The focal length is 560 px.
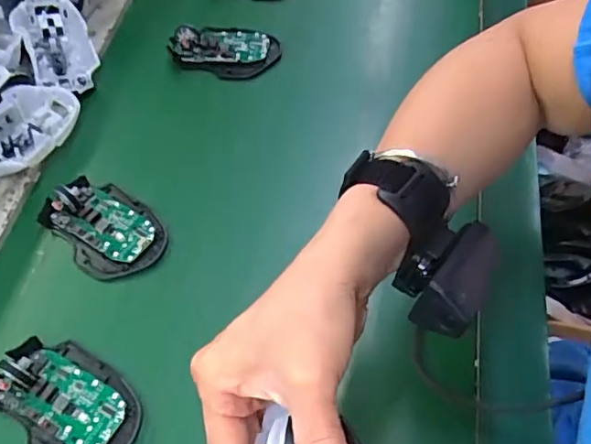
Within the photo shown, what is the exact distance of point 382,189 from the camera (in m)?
0.282

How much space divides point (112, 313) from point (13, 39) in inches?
12.74

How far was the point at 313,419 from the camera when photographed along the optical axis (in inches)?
8.66

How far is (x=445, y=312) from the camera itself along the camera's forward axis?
28.5 cm

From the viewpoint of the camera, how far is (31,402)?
0.397 metres

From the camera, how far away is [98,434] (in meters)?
0.382

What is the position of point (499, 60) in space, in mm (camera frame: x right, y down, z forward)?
(118, -93, 323)

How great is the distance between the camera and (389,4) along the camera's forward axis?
33.33 inches

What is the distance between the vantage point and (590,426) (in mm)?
243

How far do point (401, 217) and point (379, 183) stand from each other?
0.021 meters

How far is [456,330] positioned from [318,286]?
0.088m

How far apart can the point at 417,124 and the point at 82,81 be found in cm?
39.9

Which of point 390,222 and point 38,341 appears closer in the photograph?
point 390,222

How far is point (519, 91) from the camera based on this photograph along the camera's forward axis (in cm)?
32.1

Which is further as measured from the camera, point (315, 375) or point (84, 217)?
point (84, 217)

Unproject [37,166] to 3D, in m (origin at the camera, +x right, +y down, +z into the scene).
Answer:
(-0.243, -0.052, 0.538)

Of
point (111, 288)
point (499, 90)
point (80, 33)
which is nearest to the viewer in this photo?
point (499, 90)

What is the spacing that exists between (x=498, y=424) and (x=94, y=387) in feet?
0.939

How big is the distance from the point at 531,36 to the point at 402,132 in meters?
0.092

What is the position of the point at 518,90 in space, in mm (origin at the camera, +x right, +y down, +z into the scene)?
(129, -76, 321)

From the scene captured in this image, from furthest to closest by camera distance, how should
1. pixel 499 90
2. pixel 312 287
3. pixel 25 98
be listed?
pixel 25 98, pixel 499 90, pixel 312 287

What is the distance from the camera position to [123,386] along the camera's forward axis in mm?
404

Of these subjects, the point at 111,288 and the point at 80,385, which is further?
the point at 111,288
